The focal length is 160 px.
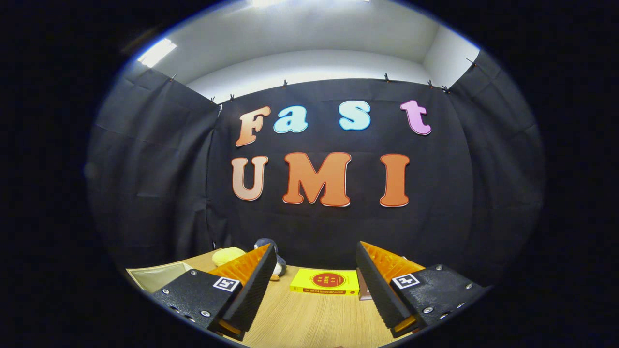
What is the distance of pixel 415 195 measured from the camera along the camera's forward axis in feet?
2.240

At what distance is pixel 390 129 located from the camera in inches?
29.51

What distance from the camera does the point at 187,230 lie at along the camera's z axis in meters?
0.780

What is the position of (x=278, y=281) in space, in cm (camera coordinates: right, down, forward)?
(-14.9, 46.7, 50.5)

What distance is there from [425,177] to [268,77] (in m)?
1.480

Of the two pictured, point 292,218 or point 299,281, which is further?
point 292,218

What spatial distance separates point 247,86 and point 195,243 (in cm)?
155.7

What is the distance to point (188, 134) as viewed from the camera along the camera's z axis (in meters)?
0.869

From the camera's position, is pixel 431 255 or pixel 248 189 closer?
pixel 431 255

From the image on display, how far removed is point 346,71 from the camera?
0.925 meters

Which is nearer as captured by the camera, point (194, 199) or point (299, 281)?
point (299, 281)

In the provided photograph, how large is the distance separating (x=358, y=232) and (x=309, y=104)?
890 mm

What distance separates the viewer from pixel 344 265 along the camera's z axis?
2.309ft

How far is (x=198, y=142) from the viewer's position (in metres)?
0.961

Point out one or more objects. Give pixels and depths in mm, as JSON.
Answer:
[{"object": "flat yellow book", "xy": [325, 282], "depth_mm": 483}]

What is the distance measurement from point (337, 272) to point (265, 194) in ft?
2.003

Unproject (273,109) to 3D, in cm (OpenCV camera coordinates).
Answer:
(-28.2, -54.7, 95.0)

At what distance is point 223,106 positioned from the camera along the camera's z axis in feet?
3.660
